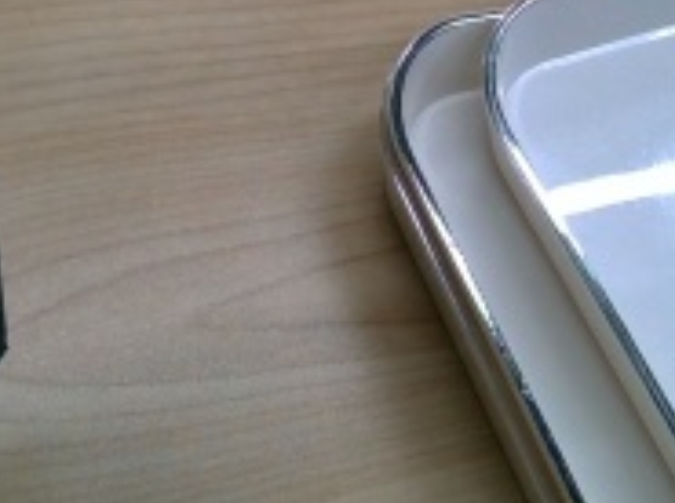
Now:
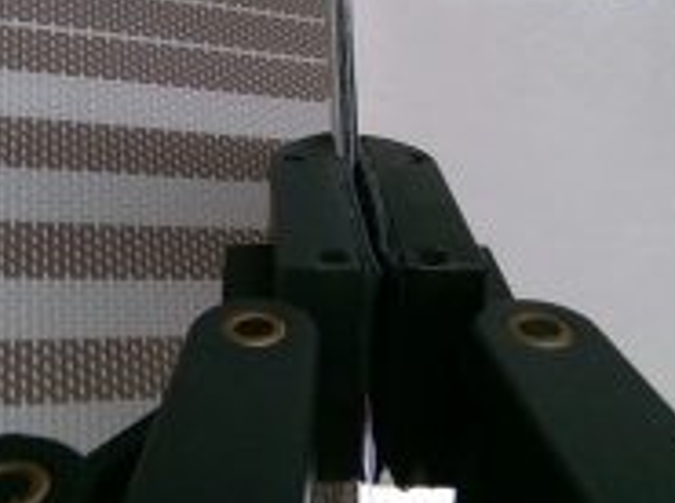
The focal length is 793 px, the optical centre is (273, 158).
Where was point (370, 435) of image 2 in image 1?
out of view
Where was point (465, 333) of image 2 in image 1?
on the gripper
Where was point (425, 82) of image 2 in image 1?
out of view
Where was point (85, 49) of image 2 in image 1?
out of view
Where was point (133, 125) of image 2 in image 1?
out of view
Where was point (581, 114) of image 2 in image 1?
out of view
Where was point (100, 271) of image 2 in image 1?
out of view
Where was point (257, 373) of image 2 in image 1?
on the gripper
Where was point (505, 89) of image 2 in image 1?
out of view
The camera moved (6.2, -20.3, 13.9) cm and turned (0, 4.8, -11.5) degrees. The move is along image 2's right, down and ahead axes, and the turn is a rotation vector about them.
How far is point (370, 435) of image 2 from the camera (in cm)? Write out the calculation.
In image 1: out of view, so can't triangulate
Depth ≈ 7.9 cm
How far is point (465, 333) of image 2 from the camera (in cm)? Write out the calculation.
In image 1: it moves with the camera, so can't triangulate
Depth ≈ 7.3 cm
